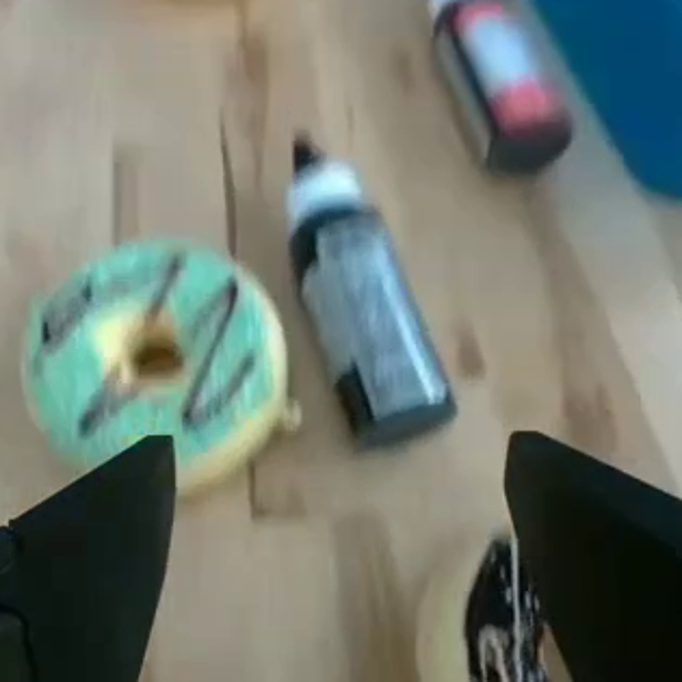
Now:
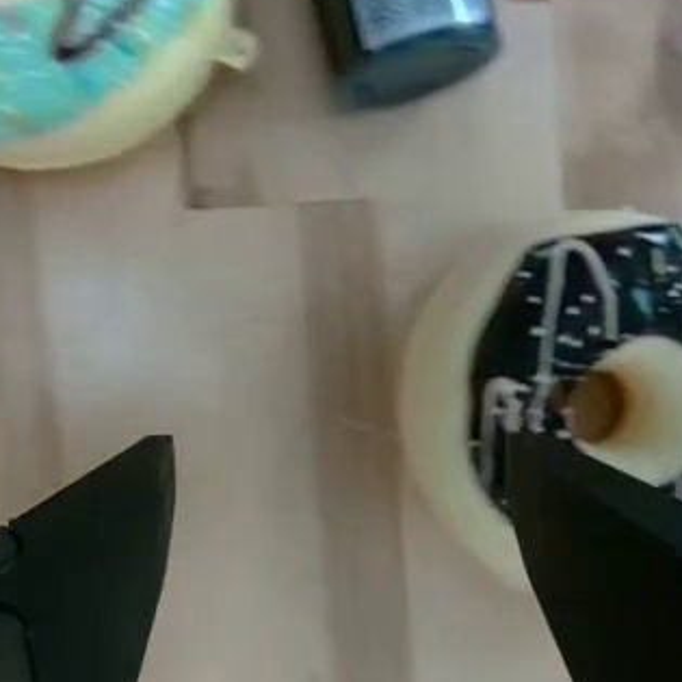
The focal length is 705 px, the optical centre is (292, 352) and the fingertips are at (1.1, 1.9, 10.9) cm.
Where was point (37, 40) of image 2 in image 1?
[174, 412]
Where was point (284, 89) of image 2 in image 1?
[316, 442]
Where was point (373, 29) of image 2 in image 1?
[378, 405]
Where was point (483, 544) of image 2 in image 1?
out of view
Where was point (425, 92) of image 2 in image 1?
[409, 439]
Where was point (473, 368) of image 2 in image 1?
[466, 623]
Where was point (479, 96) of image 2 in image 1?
[445, 441]
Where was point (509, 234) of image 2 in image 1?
[479, 532]
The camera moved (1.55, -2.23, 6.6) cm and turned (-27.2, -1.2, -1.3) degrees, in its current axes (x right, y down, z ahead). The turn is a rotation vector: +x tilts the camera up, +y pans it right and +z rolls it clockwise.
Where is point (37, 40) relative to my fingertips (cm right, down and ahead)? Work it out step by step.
Same point in image 1: (174, 412)
Lens distortion: small
Corrected for the turn = (174, 412) rotated by (27.2, 1.2, 1.3) degrees = (183, 60)
Disparity in x = 183 − 37 = 146 px
Pixels from centre = 183 − 292 = -109 px
Depth = (focal length × move right − pixels from centre × move ahead) / disparity = (705 × 1.55 − (-109) × 6.6) / 146 = (1092.75 − (-719.4)) / 146 = 1812.15 / 146 = 12.4 cm
Right of the camera = (x − centre x) × depth / focal length = (37 − 292) × 12.4 / 705 = -4.5 cm
Down from the camera = (y − centre y) × depth / focal length = (40 − 352) × 12.4 / 705 = -5.5 cm
From the fingertips = (right, down, depth) − fingertips = (-4.5, -5.5, 12.4) − (1.1, 1.9, 10.9) = (-5.6, -7.4, 1.5) cm
Would the fingertips close on that exact spot? no
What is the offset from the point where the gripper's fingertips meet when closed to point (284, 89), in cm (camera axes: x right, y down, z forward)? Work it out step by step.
Same point in image 1: (316, 442)
Lens distortion: small
Corrected for the turn = (316, 442) rotated by (27.2, 1.2, 1.3) degrees = (335, 97)
Disparity in x = 335 − 284 = 51 px
Pixels from centre = 335 − 292 = 43 px
Depth = (focal length × move right − pixels from centre × move ahead) / disparity = (705 × 1.55 − 43 × 6.6) / 51 = (1092.75 − 283.8) / 51 = 808.95 / 51 = 15.9 cm
Right of the camera = (x − centre x) × depth / focal length = (284 − 292) × 15.9 / 705 = -0.2 cm
Down from the camera = (y − centre y) × depth / focal length = (89 − 352) × 15.9 / 705 = -5.9 cm
From the fingertips = (right, down, depth) − fingertips = (-0.2, -5.9, 15.9) − (1.1, 1.9, 10.9) = (-1.3, -7.8, 5.0) cm
Would the fingertips close on that exact spot? no
